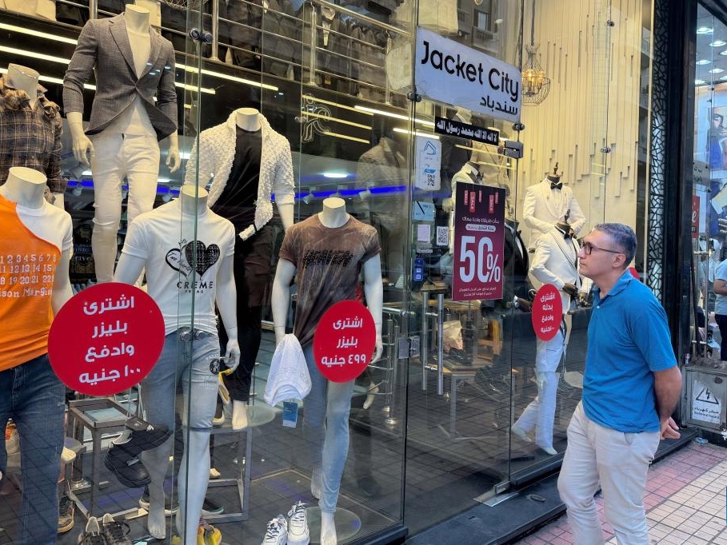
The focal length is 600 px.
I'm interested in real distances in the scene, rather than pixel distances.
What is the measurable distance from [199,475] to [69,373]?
637 millimetres

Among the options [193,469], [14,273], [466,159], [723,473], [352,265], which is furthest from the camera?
[723,473]

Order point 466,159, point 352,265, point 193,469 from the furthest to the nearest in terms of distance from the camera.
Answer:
point 466,159 > point 352,265 > point 193,469

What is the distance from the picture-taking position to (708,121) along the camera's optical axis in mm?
6109

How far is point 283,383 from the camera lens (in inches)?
96.4

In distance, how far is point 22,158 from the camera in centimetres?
180

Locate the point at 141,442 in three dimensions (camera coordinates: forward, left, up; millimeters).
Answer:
(2084, 765, -588)

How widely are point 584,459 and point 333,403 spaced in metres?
1.07

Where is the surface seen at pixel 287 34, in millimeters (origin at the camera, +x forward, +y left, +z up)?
(2740, 347, 1090)

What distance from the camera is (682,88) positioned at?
5239 millimetres

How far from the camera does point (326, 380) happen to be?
2609 millimetres

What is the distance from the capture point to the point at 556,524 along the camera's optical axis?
327 cm

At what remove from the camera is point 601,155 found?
478 cm

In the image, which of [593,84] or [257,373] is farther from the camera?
[593,84]

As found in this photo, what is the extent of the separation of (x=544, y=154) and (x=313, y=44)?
79.7 inches

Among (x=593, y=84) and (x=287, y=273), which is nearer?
(x=287, y=273)

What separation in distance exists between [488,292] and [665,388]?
4.82 ft

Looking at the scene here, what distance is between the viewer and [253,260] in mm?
2454

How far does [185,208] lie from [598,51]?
3943 mm

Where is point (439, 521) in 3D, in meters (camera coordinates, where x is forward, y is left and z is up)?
(3.13, -0.40, -1.31)

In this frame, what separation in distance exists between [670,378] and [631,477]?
40 cm

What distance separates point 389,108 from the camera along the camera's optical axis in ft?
9.85

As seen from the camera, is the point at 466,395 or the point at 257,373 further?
the point at 466,395
